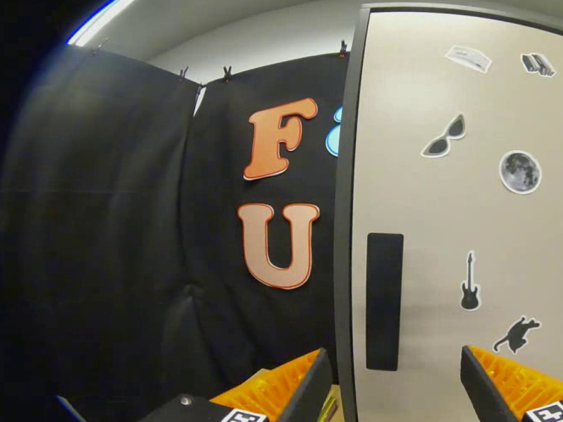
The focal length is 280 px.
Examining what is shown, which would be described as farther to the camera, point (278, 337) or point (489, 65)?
point (278, 337)

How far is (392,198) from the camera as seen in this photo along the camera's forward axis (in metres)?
0.230

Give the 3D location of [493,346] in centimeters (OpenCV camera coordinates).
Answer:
(18.3, 14.7, 17.1)

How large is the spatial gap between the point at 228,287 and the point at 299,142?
606mm

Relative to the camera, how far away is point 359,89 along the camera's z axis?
10.13 inches

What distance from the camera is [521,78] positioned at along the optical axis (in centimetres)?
17.6

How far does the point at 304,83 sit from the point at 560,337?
1.024 metres

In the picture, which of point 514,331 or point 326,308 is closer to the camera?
point 514,331

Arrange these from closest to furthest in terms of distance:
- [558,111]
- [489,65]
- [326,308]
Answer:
[558,111]
[489,65]
[326,308]

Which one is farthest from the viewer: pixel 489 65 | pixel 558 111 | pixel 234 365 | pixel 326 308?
pixel 234 365

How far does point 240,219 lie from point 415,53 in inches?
31.40

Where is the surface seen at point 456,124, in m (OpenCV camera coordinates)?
(0.152, -0.098, 0.209)

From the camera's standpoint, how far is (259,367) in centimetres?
90.5

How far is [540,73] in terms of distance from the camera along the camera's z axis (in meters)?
0.164

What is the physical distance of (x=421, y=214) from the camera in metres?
0.218

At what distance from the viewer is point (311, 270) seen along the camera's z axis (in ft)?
2.614

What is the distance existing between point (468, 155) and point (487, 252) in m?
0.103

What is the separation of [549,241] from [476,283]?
0.085 m

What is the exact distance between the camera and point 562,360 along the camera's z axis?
126mm

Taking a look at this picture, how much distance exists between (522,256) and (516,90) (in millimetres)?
197

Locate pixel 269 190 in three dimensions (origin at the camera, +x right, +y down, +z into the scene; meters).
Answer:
(-0.042, -0.076, 0.899)

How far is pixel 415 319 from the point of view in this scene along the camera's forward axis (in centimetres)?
21.2

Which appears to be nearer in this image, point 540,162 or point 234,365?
point 540,162
